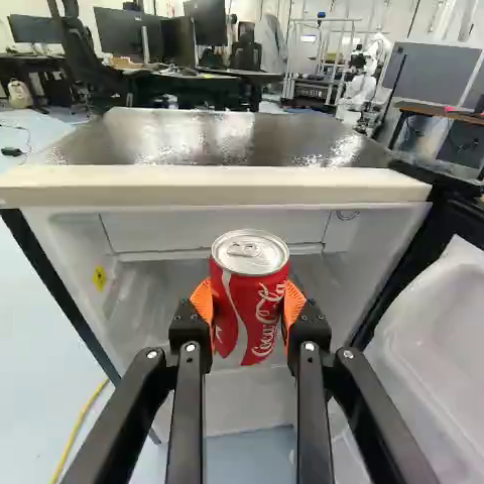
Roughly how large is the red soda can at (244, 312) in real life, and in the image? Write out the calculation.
True size ≈ 10.9 cm
Edge pixels: (241, 364), (251, 229)
Size in pixels = √((251 - 241)² + (364 - 229)²) = 135 px
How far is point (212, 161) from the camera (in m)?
0.275
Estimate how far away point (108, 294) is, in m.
0.361
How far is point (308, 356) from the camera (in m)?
0.122
